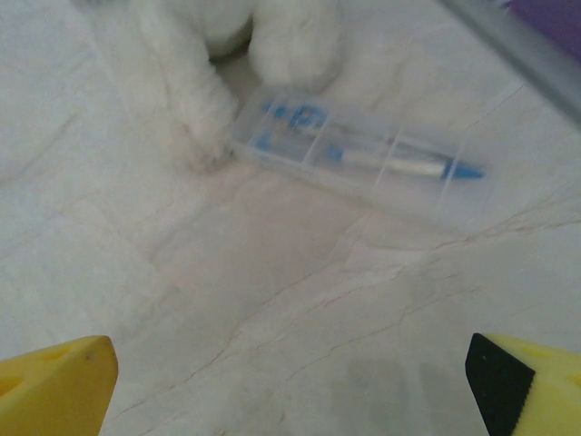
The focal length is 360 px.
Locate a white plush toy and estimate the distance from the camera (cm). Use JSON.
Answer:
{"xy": [209, 73], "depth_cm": 17.1}

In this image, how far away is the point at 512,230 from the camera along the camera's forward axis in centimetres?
14.9

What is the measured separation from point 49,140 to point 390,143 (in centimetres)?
21.4

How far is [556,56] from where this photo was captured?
205 millimetres

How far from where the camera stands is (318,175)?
0.173 metres

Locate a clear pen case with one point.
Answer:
(363, 163)

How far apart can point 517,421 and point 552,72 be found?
197 millimetres

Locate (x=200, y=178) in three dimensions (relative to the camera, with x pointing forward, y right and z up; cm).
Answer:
(19.2, -4.6, 2.2)

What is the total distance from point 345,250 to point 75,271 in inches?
5.41

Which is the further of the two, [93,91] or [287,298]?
[93,91]

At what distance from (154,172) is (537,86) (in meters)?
0.208

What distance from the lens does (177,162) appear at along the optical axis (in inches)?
7.34

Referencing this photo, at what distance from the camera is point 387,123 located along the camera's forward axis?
0.174 metres

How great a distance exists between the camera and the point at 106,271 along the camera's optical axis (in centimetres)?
17.9

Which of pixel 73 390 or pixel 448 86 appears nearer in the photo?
pixel 73 390

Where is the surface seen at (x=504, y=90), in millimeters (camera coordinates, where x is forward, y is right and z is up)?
(179, 111, 65)

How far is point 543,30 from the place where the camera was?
0.243 meters

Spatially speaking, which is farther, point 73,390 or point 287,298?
point 287,298

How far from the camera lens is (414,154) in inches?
6.47
